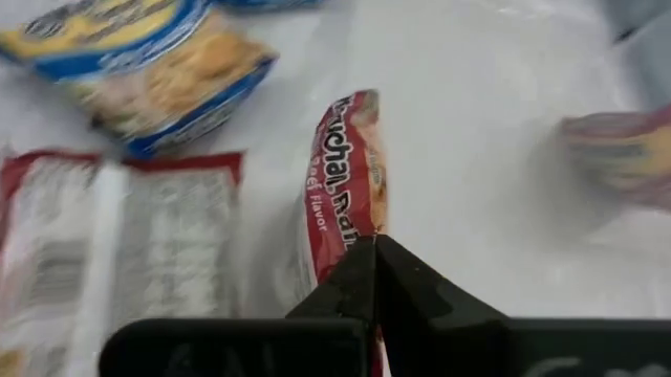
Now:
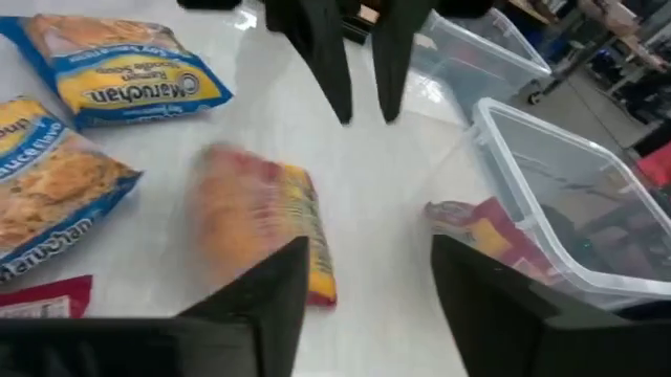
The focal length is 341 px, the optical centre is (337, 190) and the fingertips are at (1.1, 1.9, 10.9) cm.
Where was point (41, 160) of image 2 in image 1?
[191, 36]
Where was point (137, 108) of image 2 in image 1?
out of view
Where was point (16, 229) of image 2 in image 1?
[181, 99]
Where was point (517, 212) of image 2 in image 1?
out of view
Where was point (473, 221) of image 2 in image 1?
[649, 130]
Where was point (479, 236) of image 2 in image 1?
[660, 147]
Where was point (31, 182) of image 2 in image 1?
[185, 57]
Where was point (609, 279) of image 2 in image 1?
out of view
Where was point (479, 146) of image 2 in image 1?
out of view
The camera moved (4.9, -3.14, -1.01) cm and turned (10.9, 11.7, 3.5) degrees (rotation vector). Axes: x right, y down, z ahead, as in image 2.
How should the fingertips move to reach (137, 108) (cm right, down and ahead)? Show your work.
In image 1: out of view, so can't triangulate
Estimated depth: about 28.5 cm
Right of the camera: about -16.8 cm
Down from the camera: about -7.0 cm
Offset = (right, down, depth) - fingertips = (-16.8, -7.0, 28.5) - (1.1, 1.9, 10.9) = (-17.9, -8.9, 17.6) cm
Between the fingers? no
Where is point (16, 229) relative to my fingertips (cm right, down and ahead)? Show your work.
In image 1: (181, 99)
Lens distortion: small
Without the rotation = (181, 99) rotated by (-10.9, -11.7, -3.5) degrees = (90, 172)
Disparity in x = 90 - 16 = 74 px
Pixels from centre = 90 - 337 = -247 px
Depth = (focal length * move right - pixels from centre * move ahead) / disparity = (341 * 4.9 - (-247) * (-1.01)) / 74 = (1670.9 - 249.47) / 74 = 1421.43 / 74 = 19.2 cm
Right of the camera: about -18.3 cm
Down from the camera: about 2.2 cm
Offset = (right, down, depth) - fingertips = (-18.3, 2.2, 19.2) - (1.1, 1.9, 10.9) = (-19.4, 0.3, 8.3) cm
Between the fingers? no
